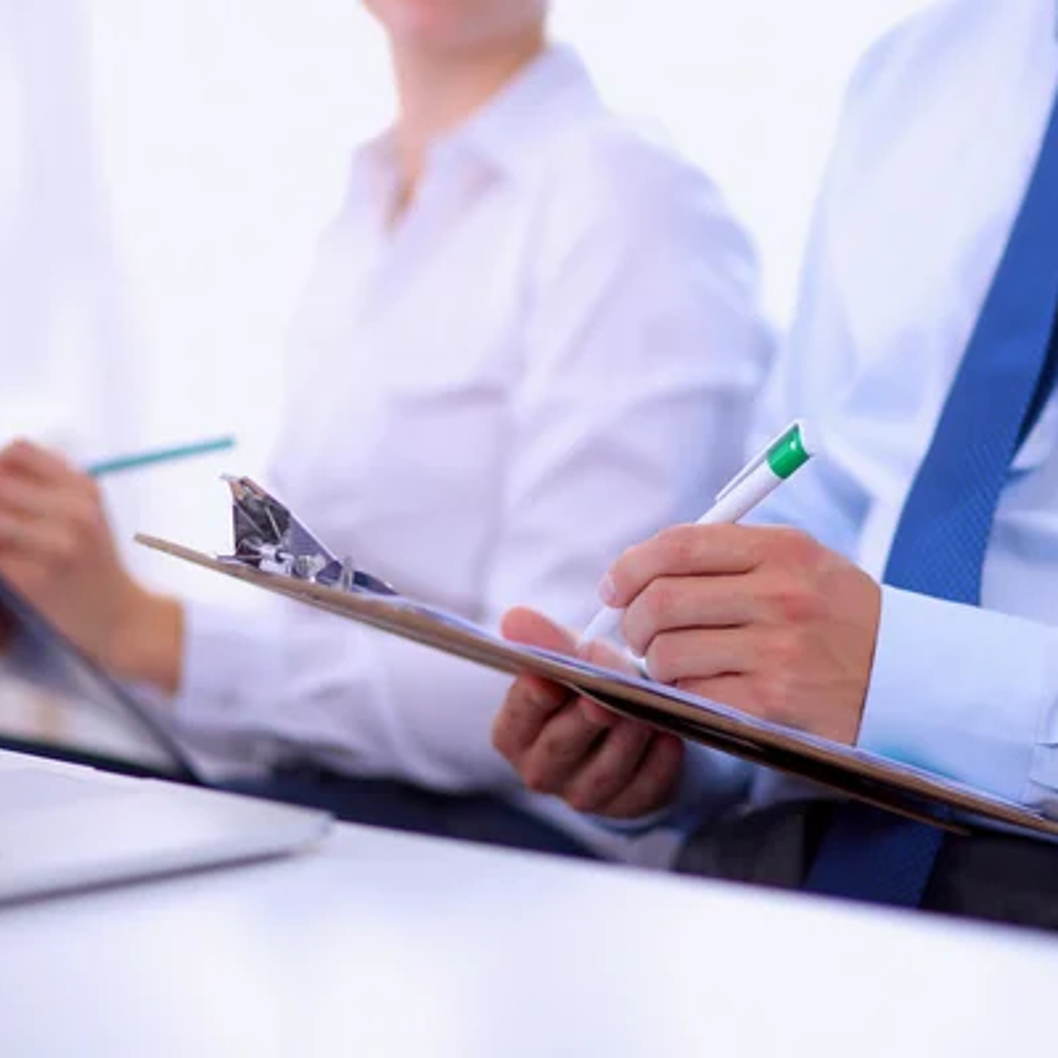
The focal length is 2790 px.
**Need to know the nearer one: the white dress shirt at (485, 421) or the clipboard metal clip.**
clipboard metal clip

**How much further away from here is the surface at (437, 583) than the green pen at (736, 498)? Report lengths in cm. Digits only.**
30.7

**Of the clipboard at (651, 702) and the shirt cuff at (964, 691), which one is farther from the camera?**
shirt cuff

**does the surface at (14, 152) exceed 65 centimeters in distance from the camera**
yes

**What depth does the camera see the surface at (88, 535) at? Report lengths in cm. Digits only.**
129.6

